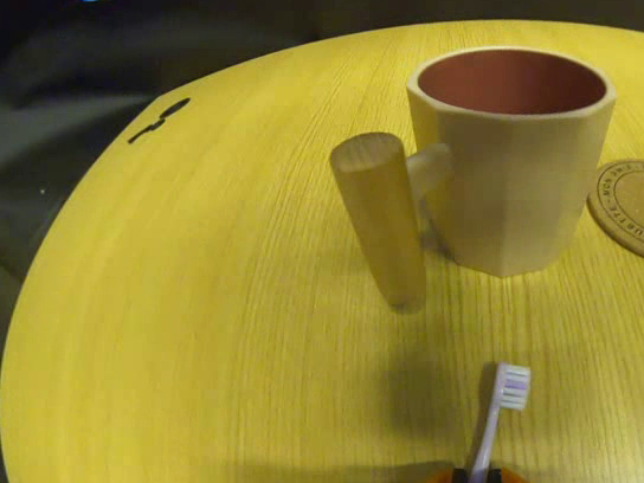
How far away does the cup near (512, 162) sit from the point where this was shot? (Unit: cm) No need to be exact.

11

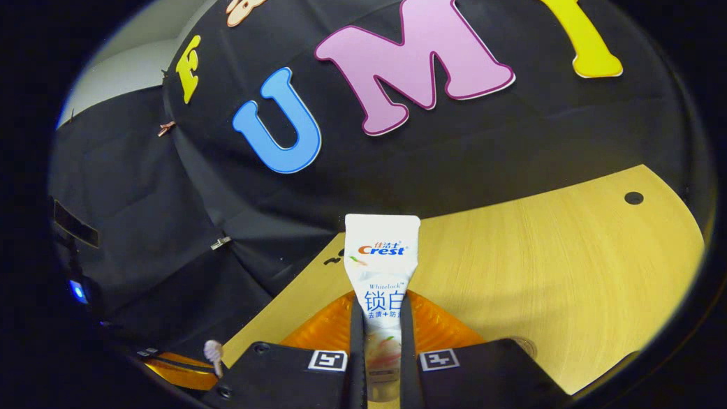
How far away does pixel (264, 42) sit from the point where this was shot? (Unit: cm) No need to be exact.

42

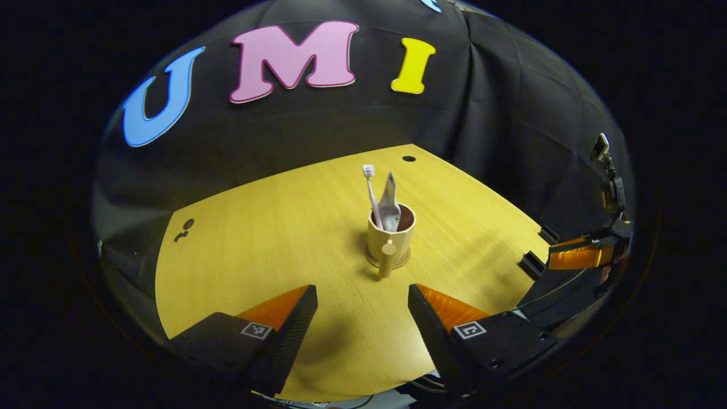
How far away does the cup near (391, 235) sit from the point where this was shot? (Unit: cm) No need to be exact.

26

